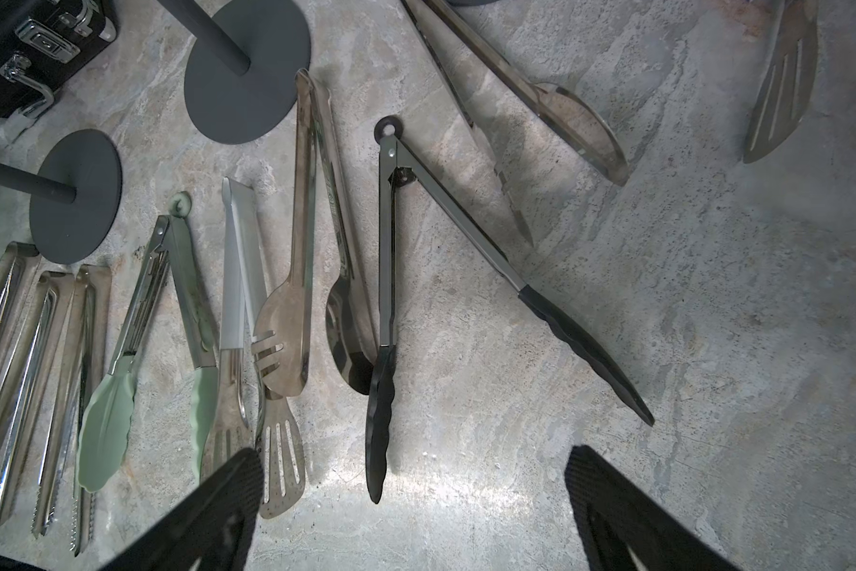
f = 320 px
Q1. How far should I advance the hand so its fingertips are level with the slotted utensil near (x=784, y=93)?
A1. ~14.8 centimetres

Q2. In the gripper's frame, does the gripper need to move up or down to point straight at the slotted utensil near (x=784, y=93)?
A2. up

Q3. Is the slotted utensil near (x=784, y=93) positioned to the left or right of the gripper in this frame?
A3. right

